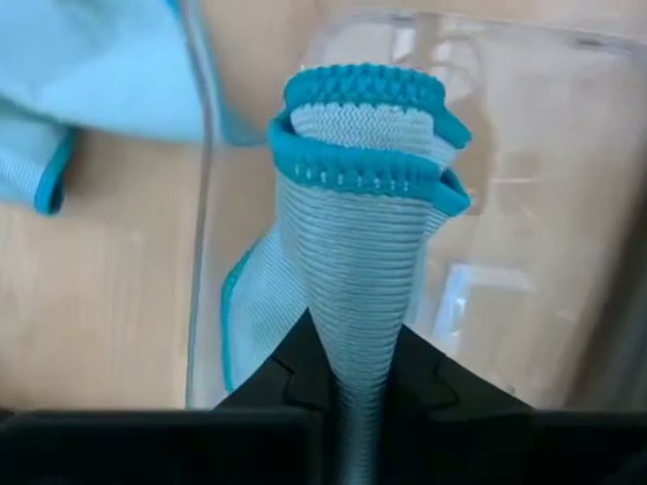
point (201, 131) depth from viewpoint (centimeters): 18.2
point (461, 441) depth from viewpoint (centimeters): 4.9
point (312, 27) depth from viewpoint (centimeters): 18.2
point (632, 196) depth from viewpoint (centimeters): 18.8
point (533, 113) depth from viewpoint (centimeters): 18.4
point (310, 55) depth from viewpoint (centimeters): 18.6
